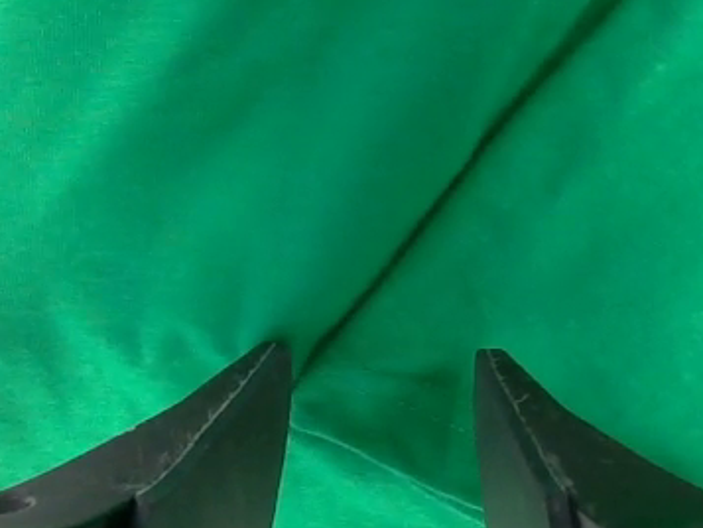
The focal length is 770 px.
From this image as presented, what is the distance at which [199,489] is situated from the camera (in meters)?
0.09

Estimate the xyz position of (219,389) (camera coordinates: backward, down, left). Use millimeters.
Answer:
(-119, 19, 20)

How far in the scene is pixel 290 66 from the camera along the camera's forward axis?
13.2 centimetres

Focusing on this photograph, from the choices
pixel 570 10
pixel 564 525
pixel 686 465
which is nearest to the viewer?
pixel 564 525

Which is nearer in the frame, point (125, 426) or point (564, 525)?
point (564, 525)

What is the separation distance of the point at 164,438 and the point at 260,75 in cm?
6.4

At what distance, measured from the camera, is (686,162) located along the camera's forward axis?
13.6 cm

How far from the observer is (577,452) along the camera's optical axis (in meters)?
0.09

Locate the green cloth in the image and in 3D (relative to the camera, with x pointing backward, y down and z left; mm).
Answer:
(575, 184), at (-139, -15, -41)

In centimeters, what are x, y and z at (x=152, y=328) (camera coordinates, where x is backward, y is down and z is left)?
(-15.6, 1.3, 3.9)

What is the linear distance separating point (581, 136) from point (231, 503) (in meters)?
0.09

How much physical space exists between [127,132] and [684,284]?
0.11 m

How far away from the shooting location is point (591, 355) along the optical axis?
0.16m

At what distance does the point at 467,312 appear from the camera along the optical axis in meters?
0.15

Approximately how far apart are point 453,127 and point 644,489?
0.08 metres

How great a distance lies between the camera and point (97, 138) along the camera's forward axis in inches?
5.40

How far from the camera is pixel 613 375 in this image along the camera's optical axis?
157 mm

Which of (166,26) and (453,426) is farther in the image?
(453,426)
